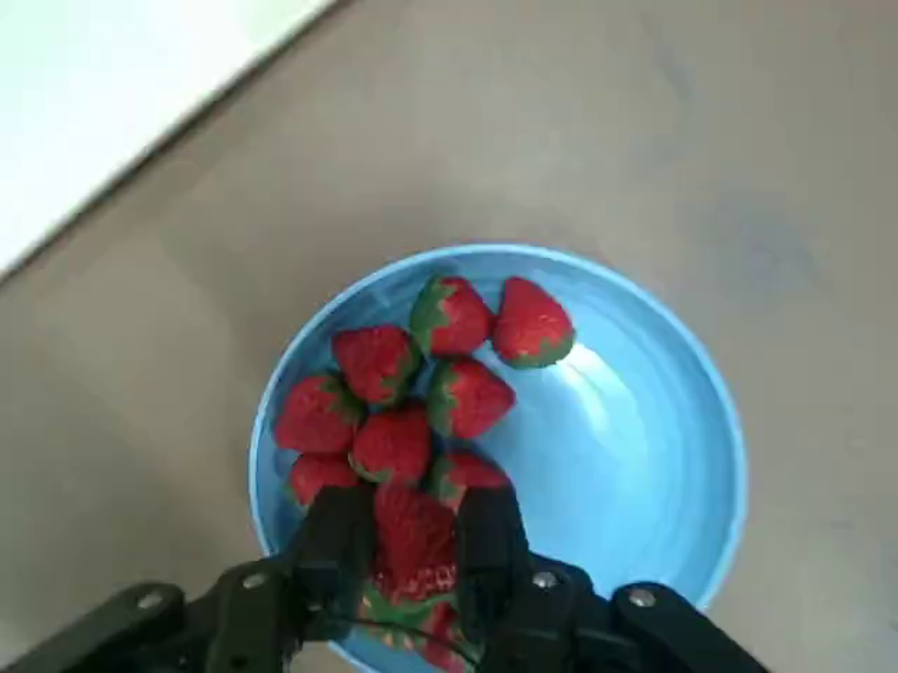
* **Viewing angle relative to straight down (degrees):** 10 degrees
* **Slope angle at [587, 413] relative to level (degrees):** 0 degrees
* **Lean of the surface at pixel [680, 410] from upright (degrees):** 59 degrees
